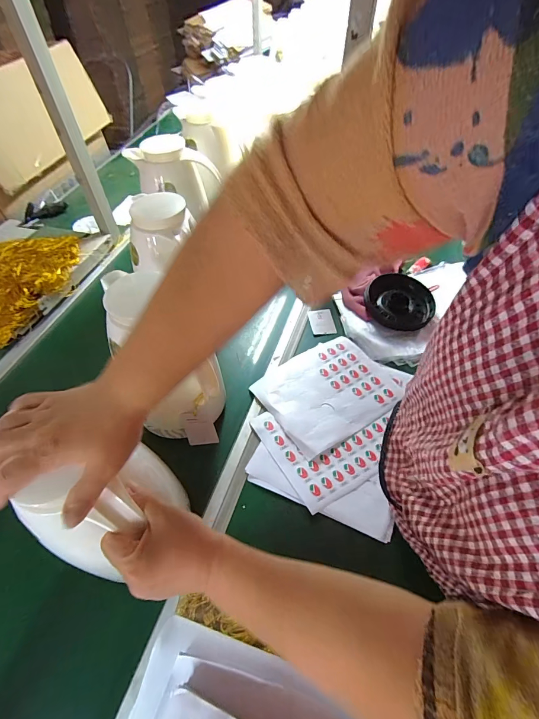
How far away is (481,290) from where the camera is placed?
24.6 cm

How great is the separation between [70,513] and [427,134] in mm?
333

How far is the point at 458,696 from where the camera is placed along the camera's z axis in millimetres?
177

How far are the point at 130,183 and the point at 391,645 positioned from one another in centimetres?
140.4

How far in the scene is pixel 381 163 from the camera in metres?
0.204

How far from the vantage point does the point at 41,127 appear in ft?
3.356

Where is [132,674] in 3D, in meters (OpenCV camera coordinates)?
(-0.167, 0.386, 0.341)

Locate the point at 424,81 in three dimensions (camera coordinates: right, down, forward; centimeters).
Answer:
(7.3, -12.9, 18.5)

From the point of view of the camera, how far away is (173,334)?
0.260 metres

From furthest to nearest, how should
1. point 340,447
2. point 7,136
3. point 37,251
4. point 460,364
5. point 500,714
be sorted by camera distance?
point 7,136 → point 37,251 → point 340,447 → point 460,364 → point 500,714

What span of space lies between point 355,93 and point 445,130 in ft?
0.185

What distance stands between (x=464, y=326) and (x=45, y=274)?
817 mm

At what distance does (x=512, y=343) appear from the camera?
0.216 metres

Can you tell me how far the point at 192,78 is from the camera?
1.828 meters

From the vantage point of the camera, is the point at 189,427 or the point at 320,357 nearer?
the point at 189,427

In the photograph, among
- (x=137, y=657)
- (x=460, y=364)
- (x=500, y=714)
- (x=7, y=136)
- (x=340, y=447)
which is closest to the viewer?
(x=500, y=714)

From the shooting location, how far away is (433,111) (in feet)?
0.607

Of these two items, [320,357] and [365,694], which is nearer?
[365,694]

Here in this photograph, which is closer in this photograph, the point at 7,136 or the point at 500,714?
the point at 500,714

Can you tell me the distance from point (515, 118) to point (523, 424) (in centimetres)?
13.9

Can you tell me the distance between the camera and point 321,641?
0.206 m

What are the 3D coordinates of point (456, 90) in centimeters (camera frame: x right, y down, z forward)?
(8.4, -12.0, 17.7)

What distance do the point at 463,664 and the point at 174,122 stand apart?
6.582 feet
